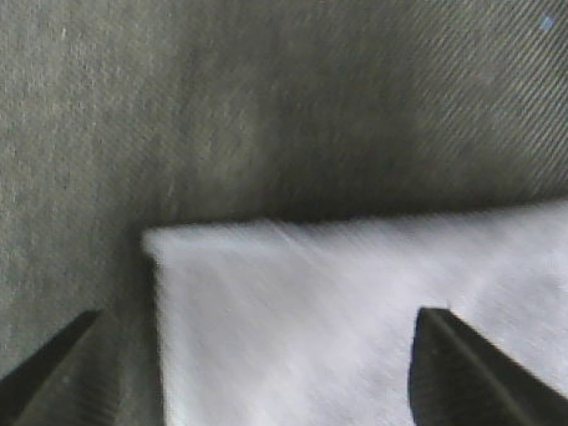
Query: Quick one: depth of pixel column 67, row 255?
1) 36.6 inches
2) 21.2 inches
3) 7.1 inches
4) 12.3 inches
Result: 3)
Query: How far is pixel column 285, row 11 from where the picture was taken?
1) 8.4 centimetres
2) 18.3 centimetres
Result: 2)
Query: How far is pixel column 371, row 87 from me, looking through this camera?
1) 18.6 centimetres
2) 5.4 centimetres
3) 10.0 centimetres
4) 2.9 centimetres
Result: 1)
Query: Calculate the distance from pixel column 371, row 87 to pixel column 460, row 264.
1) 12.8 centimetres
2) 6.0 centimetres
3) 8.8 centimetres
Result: 2)
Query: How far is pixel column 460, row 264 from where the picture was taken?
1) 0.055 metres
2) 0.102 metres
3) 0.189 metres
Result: 3)
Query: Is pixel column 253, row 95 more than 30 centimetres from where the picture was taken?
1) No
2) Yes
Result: 1)
